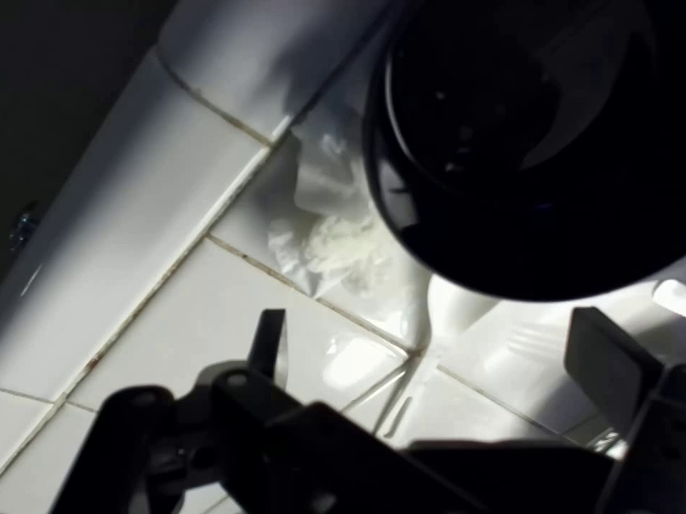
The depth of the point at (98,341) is 8.0 in.
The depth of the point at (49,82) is 41.4 in.
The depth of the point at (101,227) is 6.7 in.
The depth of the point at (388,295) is 8.0 in.
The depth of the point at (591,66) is 5.9 in.
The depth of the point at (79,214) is 6.6 in.
